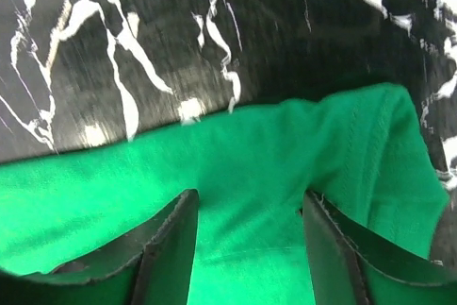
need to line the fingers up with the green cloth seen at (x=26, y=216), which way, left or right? For the green cloth, it's left.
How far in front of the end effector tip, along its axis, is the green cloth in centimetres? That'd be 1.1 centimeters.
